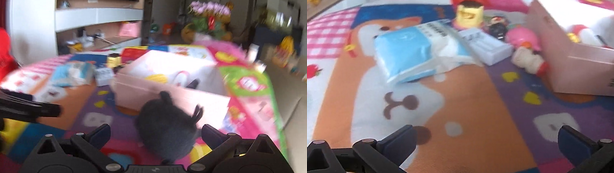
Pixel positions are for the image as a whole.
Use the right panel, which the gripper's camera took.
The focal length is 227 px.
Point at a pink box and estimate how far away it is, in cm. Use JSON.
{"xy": [584, 60], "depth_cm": 23.0}
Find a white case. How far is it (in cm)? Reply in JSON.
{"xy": [485, 45], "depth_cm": 30.0}
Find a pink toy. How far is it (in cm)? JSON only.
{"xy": [522, 37], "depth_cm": 30.1}
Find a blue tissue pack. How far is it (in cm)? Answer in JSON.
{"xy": [407, 54], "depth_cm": 21.8}
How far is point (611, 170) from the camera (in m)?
0.08
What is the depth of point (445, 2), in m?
0.45
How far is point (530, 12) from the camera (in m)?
0.37
